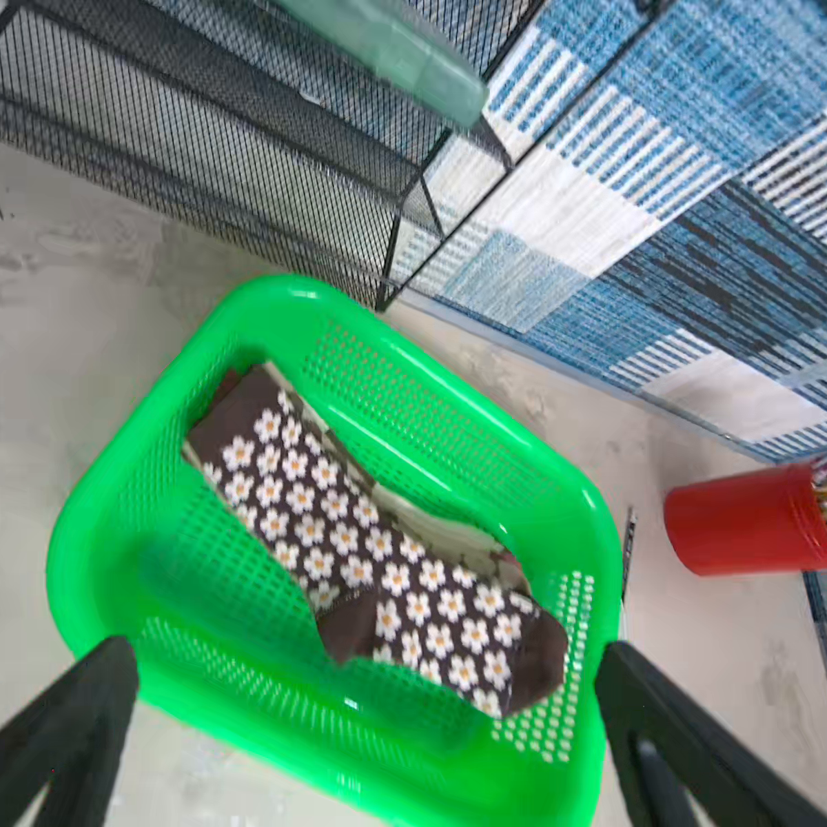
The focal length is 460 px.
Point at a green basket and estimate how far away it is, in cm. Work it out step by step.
Location: (160, 573)
Endpoints: (265, 759), (493, 404)
Span in the image = sqrt((493 - 265)**2 + (759 - 404)**2) = 422 px
True span ~ 26.5 cm
Distance = focal length * true span / span in the image = 460 * 26.5 / 422 = 28.9 cm
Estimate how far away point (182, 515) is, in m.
0.337
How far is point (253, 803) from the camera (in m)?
0.305
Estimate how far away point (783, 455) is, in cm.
73.5
